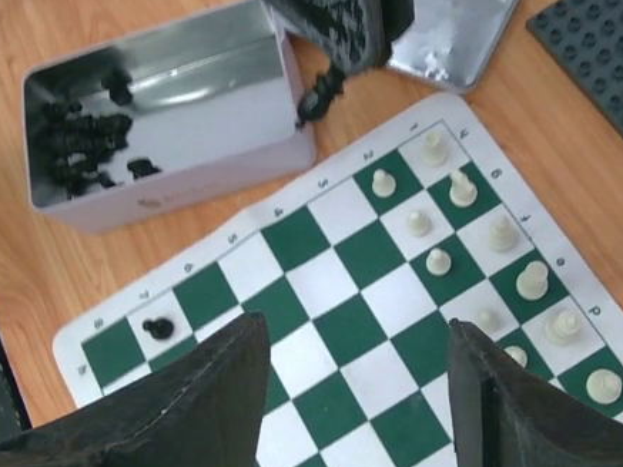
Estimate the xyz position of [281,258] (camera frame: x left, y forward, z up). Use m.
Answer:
(0.019, 0.422, -0.017)

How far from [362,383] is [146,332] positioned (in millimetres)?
156

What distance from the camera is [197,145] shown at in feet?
1.533

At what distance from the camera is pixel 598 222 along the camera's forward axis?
1.231 ft

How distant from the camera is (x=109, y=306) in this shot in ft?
1.462

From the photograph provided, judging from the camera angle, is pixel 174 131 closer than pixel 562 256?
No

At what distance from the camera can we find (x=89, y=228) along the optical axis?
1.490 feet

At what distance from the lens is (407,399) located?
0.372 metres

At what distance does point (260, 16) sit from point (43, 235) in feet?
0.750

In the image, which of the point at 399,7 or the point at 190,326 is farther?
the point at 190,326

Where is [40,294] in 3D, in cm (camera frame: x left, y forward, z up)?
(19.4, 46.5, -4.5)

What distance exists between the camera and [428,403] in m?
0.368

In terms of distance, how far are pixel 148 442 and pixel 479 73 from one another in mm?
393

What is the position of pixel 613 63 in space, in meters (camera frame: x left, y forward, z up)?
(-0.204, 0.395, 0.115)

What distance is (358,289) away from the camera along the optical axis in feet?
1.319

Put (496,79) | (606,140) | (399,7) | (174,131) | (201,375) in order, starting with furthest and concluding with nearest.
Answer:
(174,131), (496,79), (606,140), (399,7), (201,375)

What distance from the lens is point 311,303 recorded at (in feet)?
1.336

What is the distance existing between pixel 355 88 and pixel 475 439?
37.9cm

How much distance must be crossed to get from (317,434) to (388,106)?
0.231 m

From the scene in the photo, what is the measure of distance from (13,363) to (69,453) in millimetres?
428

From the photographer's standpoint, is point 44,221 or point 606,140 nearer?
point 606,140

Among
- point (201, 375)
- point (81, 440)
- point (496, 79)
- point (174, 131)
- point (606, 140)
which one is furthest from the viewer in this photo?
point (174, 131)

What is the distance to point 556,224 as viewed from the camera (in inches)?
15.04
